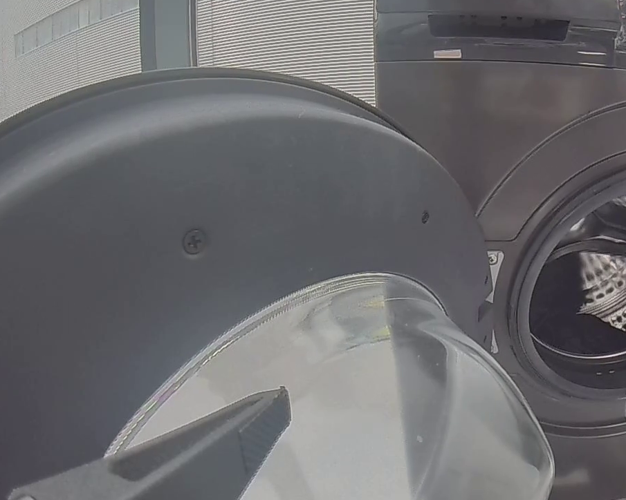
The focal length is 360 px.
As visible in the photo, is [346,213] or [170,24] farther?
[170,24]

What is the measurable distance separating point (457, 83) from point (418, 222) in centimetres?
14.9

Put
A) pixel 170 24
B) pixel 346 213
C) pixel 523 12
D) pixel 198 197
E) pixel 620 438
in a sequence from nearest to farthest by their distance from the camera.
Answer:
pixel 198 197 → pixel 346 213 → pixel 523 12 → pixel 620 438 → pixel 170 24

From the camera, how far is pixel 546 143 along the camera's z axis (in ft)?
0.831

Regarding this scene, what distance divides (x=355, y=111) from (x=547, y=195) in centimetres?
22.5

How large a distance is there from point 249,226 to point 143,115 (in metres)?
0.051

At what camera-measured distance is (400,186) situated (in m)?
0.179

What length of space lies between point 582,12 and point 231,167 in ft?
0.934

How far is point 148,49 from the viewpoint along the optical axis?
952 millimetres

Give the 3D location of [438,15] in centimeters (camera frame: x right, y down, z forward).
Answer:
(8.8, -18.9, 23.9)

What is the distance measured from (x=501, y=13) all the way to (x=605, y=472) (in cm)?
68.2

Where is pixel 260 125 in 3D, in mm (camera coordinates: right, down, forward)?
(-21, -44, 131)

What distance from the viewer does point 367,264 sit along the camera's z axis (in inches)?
7.01

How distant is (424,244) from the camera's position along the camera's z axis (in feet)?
0.665

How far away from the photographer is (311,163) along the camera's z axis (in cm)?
14.7

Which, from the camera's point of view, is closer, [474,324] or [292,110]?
[292,110]

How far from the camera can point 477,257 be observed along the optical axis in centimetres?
24.9

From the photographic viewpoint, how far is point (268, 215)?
0.458ft

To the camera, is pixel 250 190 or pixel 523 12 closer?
pixel 250 190

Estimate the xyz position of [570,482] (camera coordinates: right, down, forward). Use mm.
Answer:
(379, 405, 433)

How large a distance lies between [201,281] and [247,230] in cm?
2.4

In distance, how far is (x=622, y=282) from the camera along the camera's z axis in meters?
0.550

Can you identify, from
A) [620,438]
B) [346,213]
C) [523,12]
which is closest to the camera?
[346,213]
